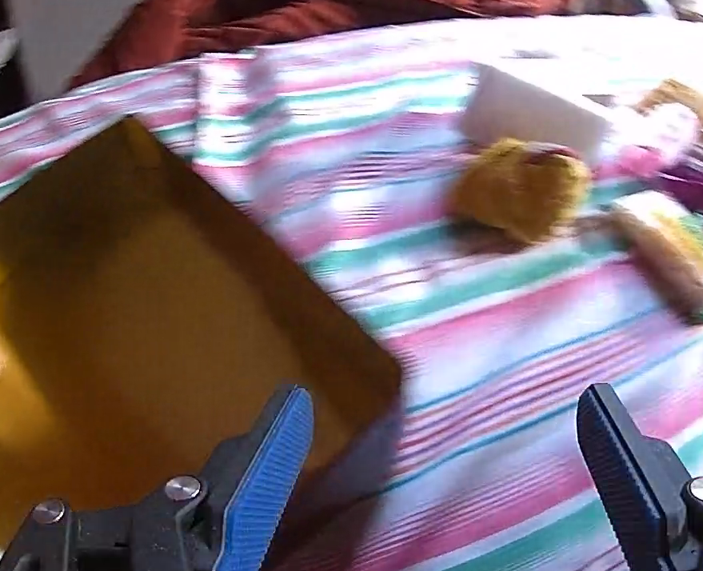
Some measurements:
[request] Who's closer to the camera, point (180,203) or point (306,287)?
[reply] Point (306,287)
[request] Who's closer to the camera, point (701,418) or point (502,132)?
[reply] Point (701,418)
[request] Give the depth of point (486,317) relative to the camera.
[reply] Around 254 mm
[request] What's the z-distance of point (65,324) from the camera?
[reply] Around 280 mm
